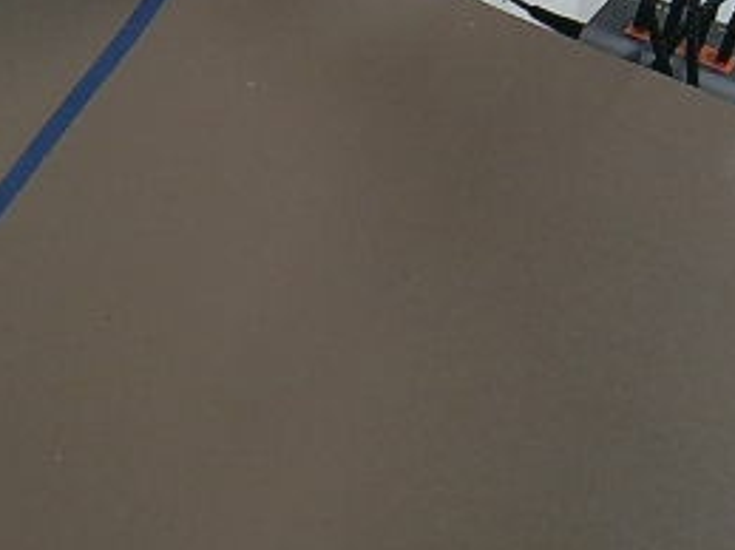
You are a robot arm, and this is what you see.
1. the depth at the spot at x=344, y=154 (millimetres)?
It's 563 millimetres away.
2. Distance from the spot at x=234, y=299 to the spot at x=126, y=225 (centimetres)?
I get 5.9 centimetres.
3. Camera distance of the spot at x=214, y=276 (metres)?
The spot at x=214, y=276 sits about 0.538 metres away.
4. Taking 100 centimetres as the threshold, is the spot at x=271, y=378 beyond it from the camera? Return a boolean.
False
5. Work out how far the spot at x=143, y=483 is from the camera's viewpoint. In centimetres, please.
Close to 49.7 centimetres.
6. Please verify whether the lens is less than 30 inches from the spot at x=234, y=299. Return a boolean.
True
